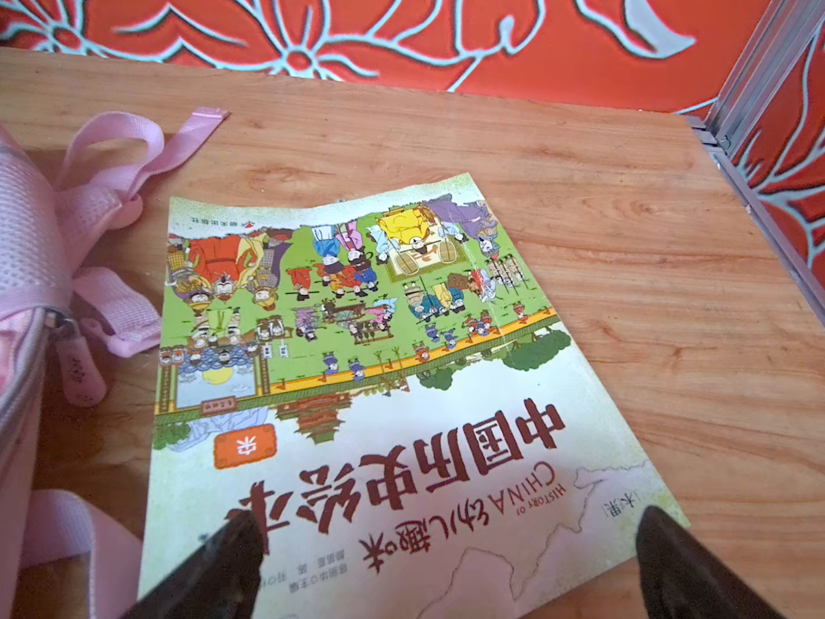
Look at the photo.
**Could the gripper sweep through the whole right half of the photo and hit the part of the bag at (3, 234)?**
No

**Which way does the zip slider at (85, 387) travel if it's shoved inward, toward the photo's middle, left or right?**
Right

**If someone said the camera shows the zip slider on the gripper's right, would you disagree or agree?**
Disagree

